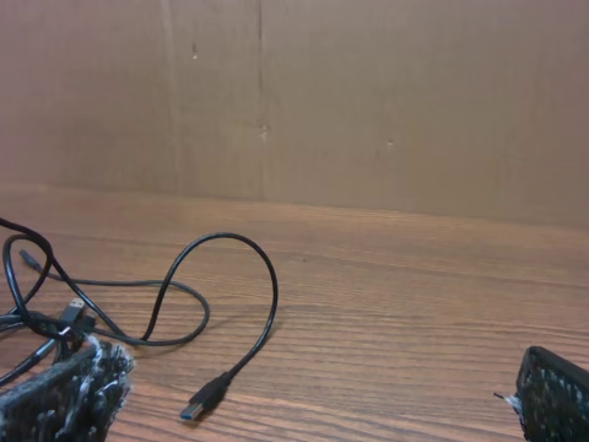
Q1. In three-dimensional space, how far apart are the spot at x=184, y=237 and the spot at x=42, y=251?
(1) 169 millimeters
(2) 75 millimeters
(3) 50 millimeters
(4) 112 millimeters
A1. 1

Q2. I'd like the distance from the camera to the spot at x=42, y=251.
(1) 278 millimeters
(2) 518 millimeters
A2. 2

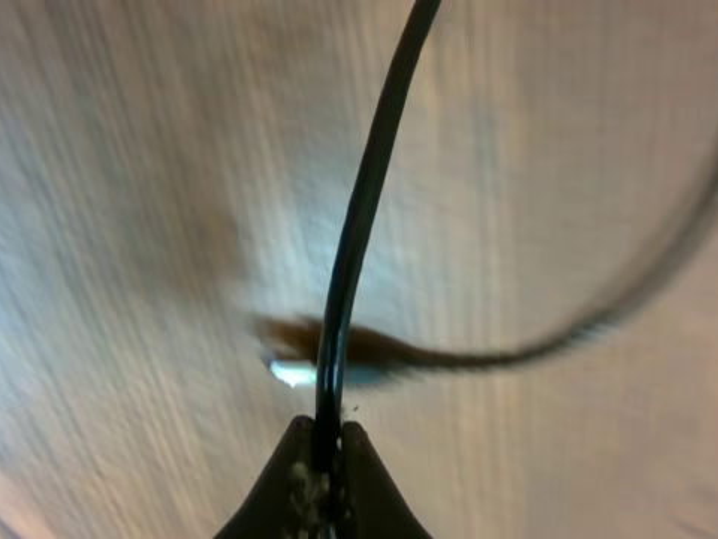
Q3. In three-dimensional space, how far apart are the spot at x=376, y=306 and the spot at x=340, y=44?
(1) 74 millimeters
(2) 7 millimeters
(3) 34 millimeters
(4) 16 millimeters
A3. 1

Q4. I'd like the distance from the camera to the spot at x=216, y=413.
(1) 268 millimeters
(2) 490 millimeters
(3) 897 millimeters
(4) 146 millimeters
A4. 4

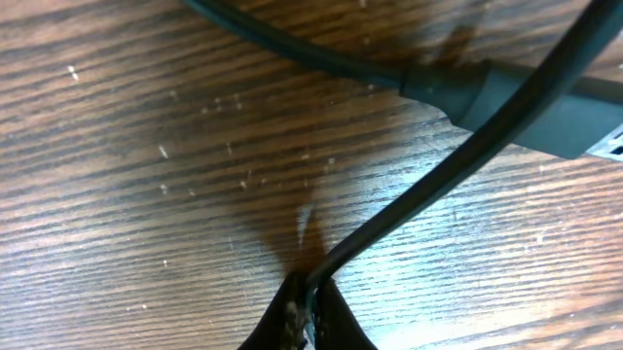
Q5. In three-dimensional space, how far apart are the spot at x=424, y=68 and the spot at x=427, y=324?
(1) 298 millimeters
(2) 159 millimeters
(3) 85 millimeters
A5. 3

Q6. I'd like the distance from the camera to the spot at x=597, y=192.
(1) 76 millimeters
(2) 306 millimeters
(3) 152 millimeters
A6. 1

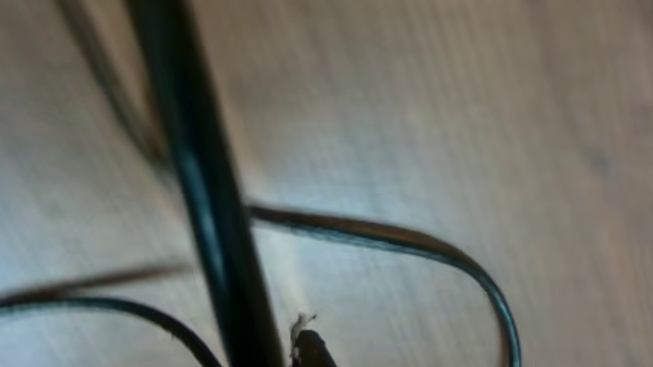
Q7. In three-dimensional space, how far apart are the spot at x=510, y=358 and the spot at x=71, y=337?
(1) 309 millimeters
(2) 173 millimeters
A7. 2

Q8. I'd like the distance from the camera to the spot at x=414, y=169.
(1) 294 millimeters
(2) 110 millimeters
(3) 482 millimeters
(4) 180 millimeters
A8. 4

